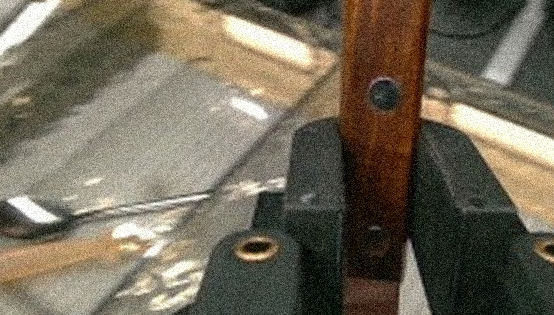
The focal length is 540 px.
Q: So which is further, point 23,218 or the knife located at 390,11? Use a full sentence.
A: Of the two, point 23,218 and the knife located at 390,11, the farther is point 23,218.
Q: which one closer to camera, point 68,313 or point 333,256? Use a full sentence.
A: Looking at point 68,313 and point 333,256, what sits nearer the lens is point 333,256.
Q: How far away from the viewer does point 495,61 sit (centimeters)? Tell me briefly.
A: The distance from the camera to point 495,61 is 140.8 centimetres.
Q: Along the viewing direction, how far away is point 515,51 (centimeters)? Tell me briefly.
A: Point 515,51 appears at a camera distance of 142.6 centimetres.
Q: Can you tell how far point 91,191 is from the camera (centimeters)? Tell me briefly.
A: Along the camera's viewing axis, point 91,191 is 37.8 centimetres out.
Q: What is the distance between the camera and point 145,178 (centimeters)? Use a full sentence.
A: Relative to the camera, point 145,178 sits at a depth of 38.3 centimetres.
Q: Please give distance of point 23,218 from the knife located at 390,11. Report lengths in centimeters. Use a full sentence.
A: In the real scene, point 23,218 and the knife located at 390,11 are separated by 32.2 centimetres, point to point.
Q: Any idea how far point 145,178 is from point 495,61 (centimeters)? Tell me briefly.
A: Straight-line distance, point 145,178 to point 495,61: 126.0 centimetres.
